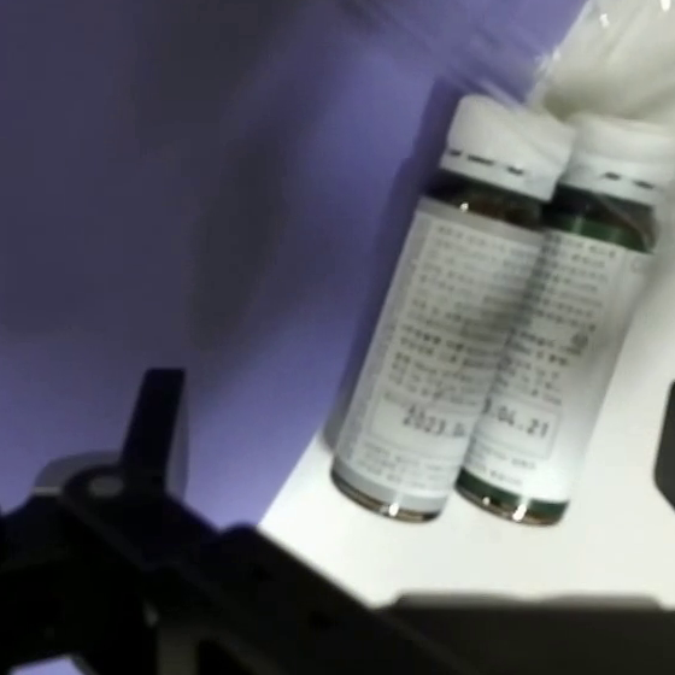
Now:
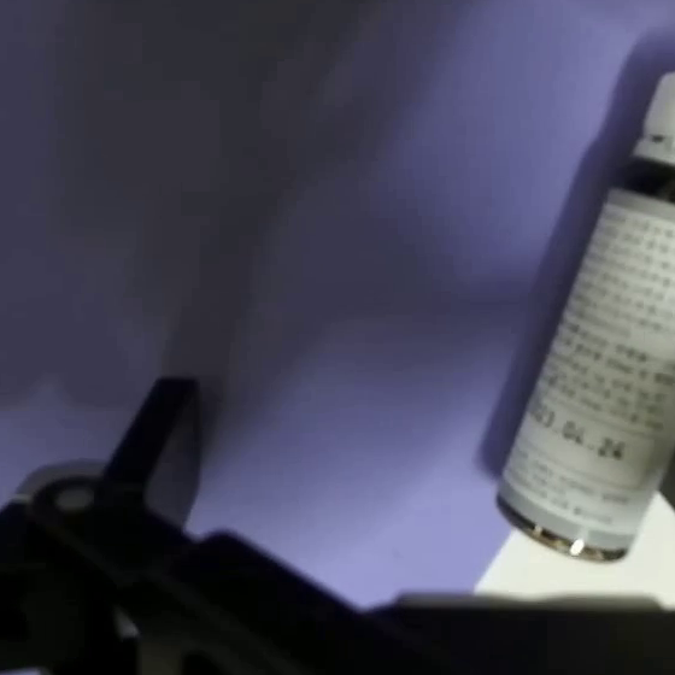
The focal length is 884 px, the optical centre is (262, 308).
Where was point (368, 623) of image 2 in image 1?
on the gripper
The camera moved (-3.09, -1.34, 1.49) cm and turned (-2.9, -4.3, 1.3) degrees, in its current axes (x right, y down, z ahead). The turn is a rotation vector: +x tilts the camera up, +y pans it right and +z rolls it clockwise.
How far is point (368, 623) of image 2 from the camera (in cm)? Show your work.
Same point in image 1: it moves with the camera, so can't triangulate
Estimated depth ≈ 8.4 cm
